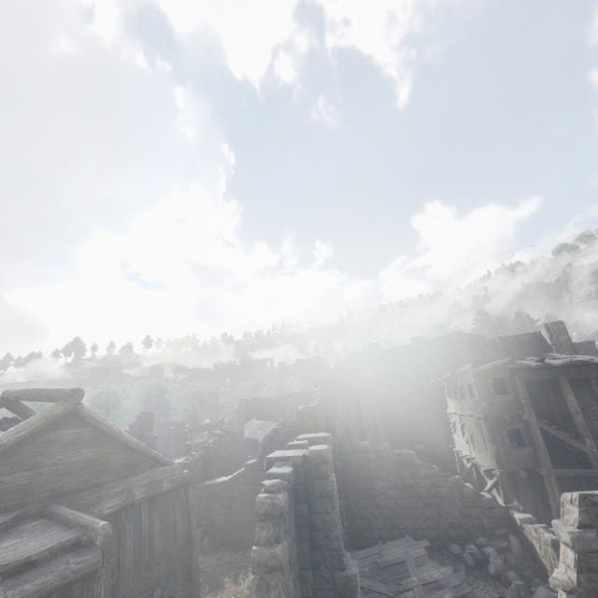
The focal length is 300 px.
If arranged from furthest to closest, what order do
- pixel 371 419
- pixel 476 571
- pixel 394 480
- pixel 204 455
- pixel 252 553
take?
pixel 371 419, pixel 204 455, pixel 394 480, pixel 476 571, pixel 252 553

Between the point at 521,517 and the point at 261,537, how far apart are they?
47.0 ft

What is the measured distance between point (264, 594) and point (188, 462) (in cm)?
1546

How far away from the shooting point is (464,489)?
16.2 m

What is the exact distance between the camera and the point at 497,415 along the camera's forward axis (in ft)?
56.9

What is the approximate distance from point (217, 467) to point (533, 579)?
19185 mm

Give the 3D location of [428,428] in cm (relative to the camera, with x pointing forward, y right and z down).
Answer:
(3188, 1380, 1380)

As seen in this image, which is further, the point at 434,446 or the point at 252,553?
the point at 434,446

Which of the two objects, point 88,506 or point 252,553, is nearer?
point 252,553

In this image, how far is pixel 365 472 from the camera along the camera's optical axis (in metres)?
17.5

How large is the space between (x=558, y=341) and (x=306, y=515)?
36.4 metres

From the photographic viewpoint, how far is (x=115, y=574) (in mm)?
8648

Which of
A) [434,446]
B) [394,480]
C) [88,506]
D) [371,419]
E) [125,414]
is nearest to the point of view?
[88,506]

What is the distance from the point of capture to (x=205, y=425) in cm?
4162

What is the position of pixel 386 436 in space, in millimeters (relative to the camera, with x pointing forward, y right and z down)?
(31562, 9222, 14548)

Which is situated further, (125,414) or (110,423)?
(125,414)

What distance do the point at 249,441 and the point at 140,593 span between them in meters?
33.7

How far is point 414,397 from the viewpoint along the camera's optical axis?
3322 centimetres

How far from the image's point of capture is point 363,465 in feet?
58.0

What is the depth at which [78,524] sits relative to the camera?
693 cm

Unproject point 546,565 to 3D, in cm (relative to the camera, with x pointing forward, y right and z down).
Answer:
(1173, 969, 1046)

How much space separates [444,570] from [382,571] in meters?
2.64

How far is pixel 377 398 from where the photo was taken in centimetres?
3178
